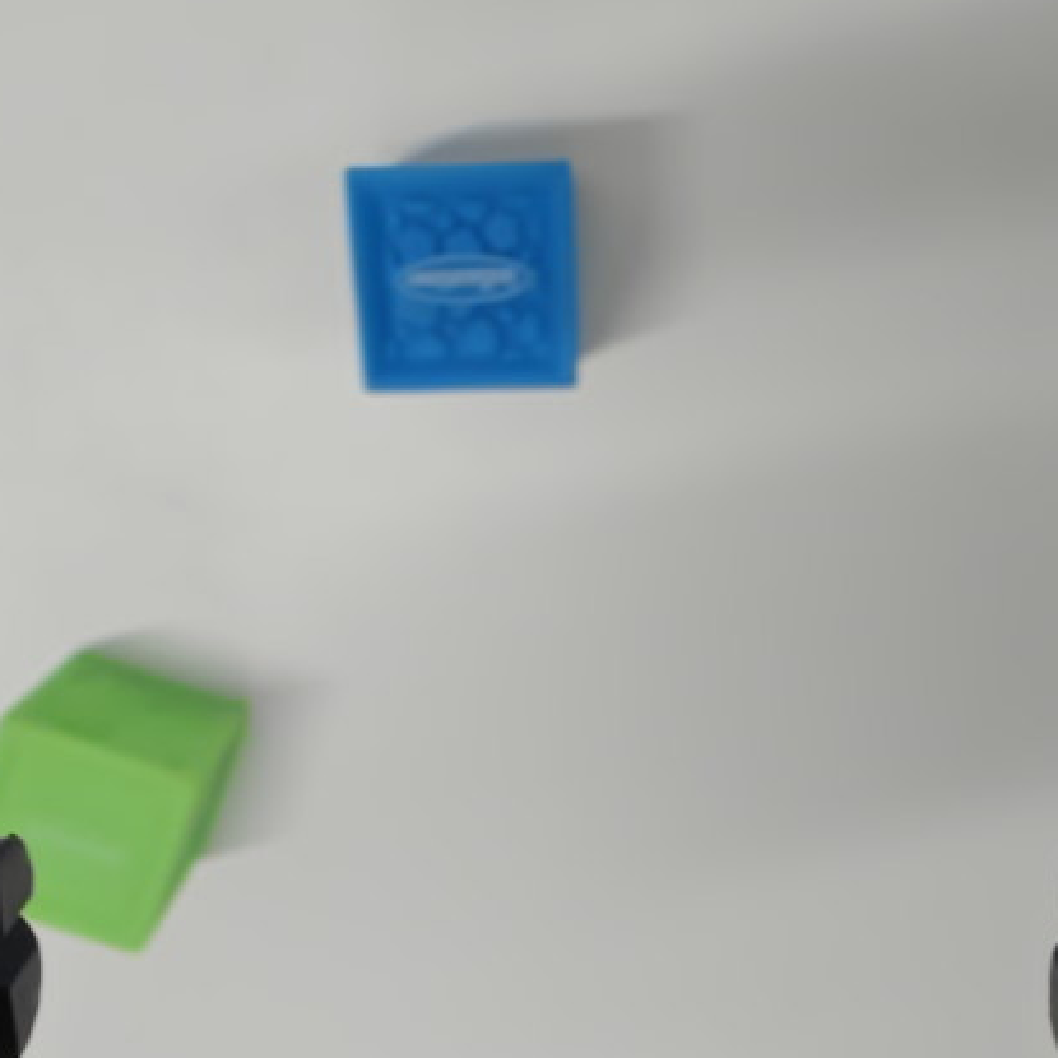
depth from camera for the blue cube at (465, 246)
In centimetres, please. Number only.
31.4

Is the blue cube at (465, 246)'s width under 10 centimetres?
yes

